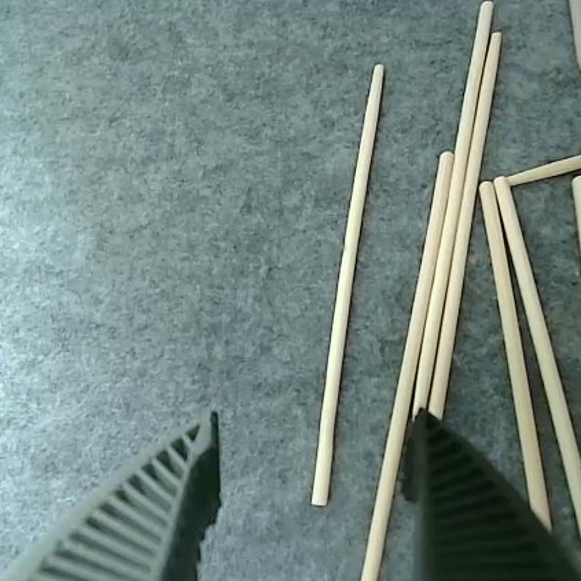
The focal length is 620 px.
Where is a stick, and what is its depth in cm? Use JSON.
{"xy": [368, 136], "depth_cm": 27.1}
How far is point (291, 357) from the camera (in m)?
0.253
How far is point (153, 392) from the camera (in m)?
0.259
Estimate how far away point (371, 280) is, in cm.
25.6
